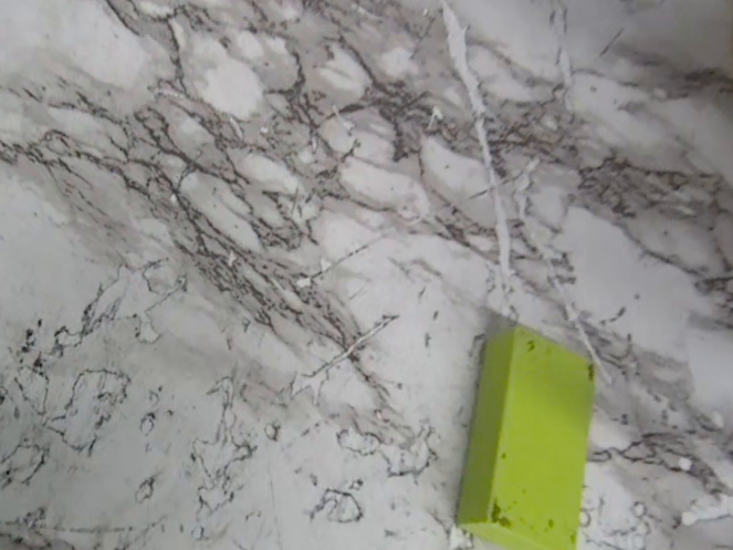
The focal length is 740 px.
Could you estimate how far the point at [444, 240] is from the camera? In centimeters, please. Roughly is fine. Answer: 27 cm
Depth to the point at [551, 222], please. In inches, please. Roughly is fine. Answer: 12 in
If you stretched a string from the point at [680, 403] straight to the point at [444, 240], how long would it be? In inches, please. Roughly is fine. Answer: 4 in
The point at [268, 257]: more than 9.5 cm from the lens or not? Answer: yes
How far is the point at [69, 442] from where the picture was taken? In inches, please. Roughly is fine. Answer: 7 in
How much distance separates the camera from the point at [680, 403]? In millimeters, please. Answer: 299 mm
